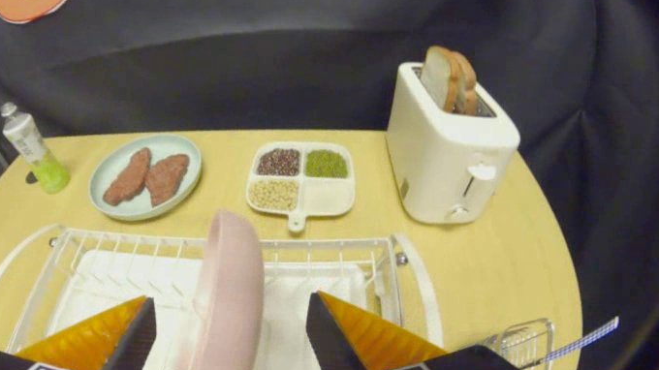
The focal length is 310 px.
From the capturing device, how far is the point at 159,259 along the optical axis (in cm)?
33.5

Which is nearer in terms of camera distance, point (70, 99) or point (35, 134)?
point (35, 134)

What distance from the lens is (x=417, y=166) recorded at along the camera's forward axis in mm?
385

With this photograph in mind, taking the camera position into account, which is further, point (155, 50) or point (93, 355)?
point (155, 50)

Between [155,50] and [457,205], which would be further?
[155,50]

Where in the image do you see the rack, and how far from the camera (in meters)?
(62, 274), 0.293 meters

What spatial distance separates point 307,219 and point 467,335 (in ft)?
0.921

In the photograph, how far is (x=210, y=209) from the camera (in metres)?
0.421

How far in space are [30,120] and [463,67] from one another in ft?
2.132

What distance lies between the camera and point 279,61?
1.784 feet

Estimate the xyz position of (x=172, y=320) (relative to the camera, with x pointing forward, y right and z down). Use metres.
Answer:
(0.281, -0.159, 0.175)

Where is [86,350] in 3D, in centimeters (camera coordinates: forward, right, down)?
(6.8, -7.7, 6.9)

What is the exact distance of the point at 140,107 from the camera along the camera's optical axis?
1.878 feet

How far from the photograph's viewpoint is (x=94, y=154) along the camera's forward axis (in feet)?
1.666

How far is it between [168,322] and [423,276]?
0.266 m

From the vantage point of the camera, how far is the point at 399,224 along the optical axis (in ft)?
1.398

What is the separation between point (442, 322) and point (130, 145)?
60.7 cm

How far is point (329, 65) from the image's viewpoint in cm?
56.2
